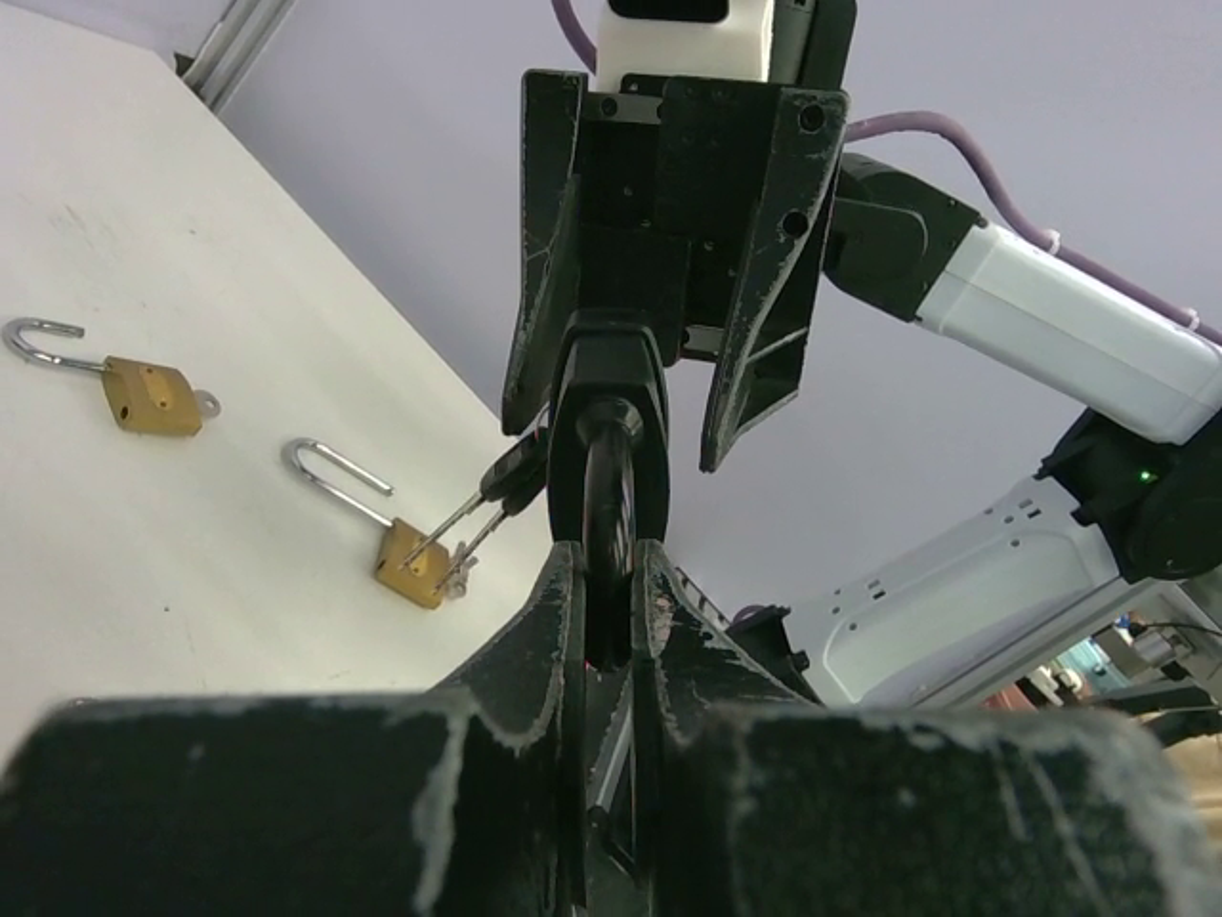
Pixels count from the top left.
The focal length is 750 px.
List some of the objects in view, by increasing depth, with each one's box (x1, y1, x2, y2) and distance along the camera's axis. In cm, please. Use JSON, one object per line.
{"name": "brass padlock", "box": [4, 319, 220, 437], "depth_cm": 39.8}
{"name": "brass padlock", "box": [283, 437, 475, 609], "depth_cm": 47.9}

